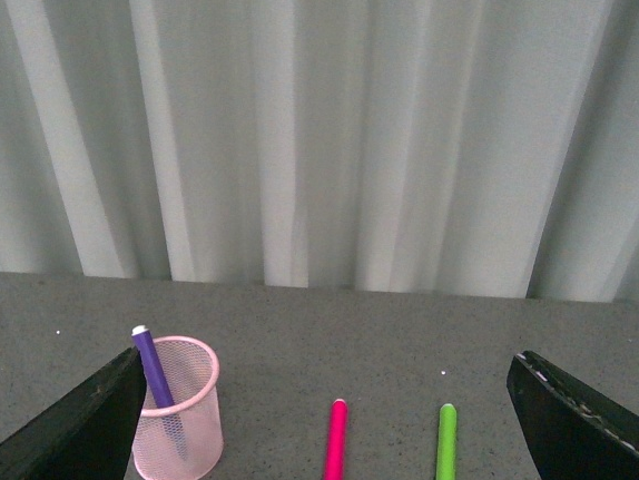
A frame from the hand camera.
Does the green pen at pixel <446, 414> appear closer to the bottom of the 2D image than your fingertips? yes
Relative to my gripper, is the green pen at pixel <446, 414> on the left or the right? right
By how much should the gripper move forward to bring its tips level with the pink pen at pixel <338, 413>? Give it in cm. 22.7cm
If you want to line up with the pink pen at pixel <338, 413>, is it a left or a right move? right
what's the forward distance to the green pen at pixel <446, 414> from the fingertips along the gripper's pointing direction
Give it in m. 0.221m
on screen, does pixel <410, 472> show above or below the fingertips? below
